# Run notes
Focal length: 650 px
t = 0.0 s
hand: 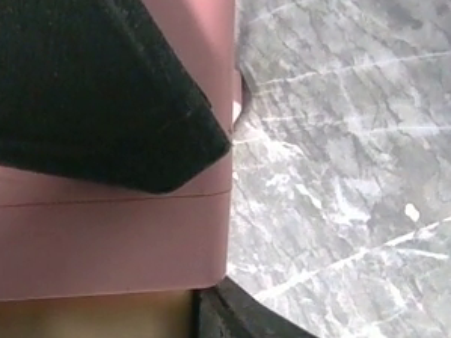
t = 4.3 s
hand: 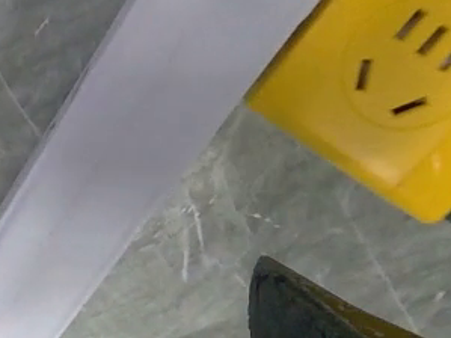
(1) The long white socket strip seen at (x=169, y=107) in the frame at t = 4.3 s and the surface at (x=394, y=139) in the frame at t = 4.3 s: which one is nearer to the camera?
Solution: The long white socket strip seen at (x=169, y=107) in the frame at t = 4.3 s.
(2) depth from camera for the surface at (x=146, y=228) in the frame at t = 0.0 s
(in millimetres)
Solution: The camera is 102 millimetres from the surface at (x=146, y=228) in the frame at t = 0.0 s.
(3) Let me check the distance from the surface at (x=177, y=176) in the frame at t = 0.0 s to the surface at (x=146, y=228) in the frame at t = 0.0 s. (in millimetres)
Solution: Looks like 14 millimetres.
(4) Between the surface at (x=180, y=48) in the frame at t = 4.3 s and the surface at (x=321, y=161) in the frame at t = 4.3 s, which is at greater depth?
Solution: The surface at (x=321, y=161) in the frame at t = 4.3 s is more distant.
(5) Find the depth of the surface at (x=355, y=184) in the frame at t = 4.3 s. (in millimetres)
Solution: I'd say 251 millimetres.
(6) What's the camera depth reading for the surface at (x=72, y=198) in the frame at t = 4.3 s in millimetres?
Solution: 150 millimetres, roughly.
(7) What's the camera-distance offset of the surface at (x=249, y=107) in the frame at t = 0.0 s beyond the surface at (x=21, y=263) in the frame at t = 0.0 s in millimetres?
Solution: The surface at (x=249, y=107) in the frame at t = 0.0 s sits 273 millimetres further back.
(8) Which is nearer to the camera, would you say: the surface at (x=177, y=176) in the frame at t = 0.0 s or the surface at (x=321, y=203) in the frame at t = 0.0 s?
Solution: That would be the surface at (x=177, y=176) in the frame at t = 0.0 s.
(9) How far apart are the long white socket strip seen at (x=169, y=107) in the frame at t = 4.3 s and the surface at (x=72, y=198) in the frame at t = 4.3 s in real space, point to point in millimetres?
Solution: Close to 32 millimetres.
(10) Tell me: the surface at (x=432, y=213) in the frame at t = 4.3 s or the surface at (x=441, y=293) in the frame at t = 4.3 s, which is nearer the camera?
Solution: The surface at (x=432, y=213) in the frame at t = 4.3 s is in front.
